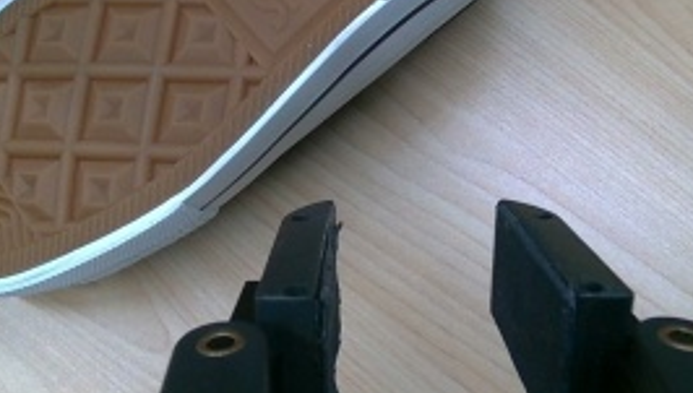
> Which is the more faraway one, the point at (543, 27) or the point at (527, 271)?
the point at (543, 27)
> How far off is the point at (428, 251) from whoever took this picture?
approximately 0.210 meters
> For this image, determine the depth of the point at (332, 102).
approximately 0.179 meters
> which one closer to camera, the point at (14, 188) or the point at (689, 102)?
the point at (14, 188)
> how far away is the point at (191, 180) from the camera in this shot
approximately 0.162 meters
